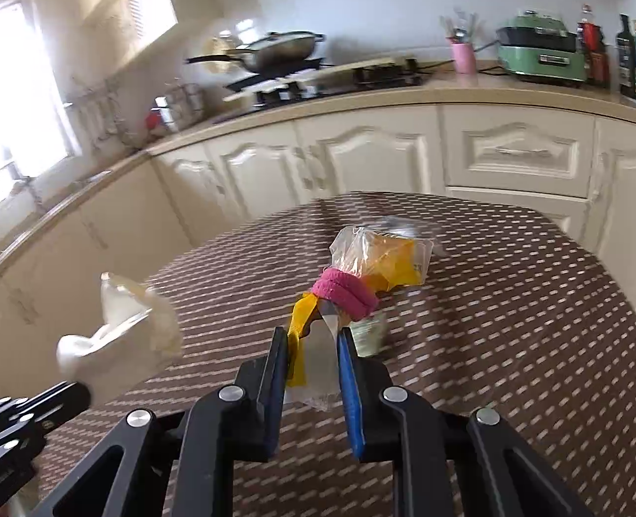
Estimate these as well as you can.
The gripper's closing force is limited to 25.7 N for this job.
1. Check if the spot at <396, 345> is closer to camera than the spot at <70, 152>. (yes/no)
Yes.
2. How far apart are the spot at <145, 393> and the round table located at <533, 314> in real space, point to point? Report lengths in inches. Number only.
12.9
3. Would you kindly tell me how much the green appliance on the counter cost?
I can't tell its price from the photo.
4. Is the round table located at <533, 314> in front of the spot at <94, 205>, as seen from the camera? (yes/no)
Yes.
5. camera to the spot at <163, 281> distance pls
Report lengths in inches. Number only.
14.4
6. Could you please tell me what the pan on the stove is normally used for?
Cooking food
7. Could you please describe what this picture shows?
A robot gripper is at a table with a brown patterned cloth, near some crumpled plastic packaging with a pink band around it, in a kitchen with cream cabinets.
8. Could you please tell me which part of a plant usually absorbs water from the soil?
The roots
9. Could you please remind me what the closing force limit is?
25.7 N
